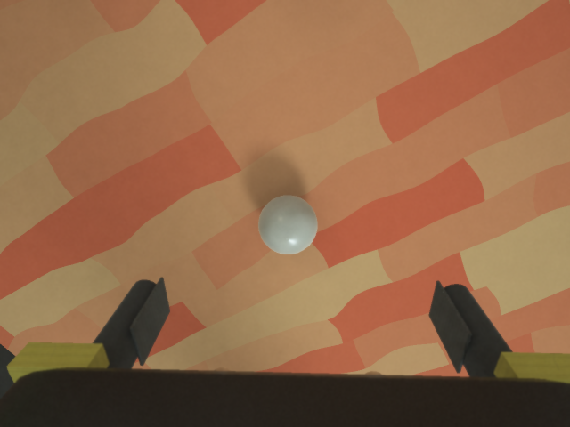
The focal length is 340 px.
Input: how far away is point 65,82 from the camera in this shot
Measure in centimetres.
Output: I'd say 21.0 centimeters.
Input: Say which is nearer to the lens: point 117,179 or point 207,54.
Output: Point 207,54, I think.
Input: Is the ball @ 288,224 in excess of 30 centimeters from the lens?
Output: No.
